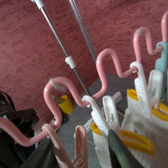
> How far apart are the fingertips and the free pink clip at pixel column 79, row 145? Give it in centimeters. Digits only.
1.0
